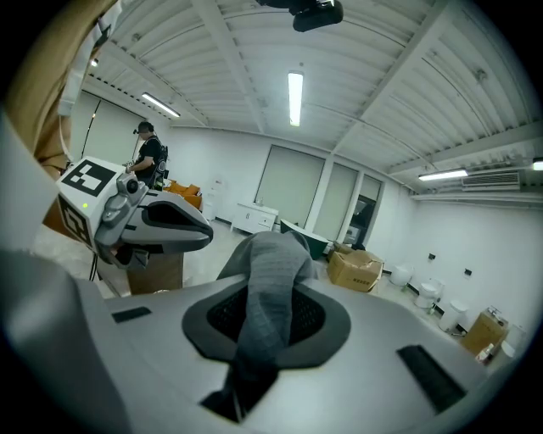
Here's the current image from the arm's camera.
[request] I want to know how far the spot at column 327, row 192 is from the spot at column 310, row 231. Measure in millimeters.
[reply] 1156 millimeters
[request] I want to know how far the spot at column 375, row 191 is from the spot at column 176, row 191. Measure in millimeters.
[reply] 6214 millimeters
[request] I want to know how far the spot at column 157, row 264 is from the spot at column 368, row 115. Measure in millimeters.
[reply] 2860 millimeters
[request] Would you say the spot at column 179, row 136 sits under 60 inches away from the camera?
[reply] No
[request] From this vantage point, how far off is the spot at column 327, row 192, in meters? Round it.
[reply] 3.31 meters
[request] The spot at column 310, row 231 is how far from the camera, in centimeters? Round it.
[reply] 339 centimeters
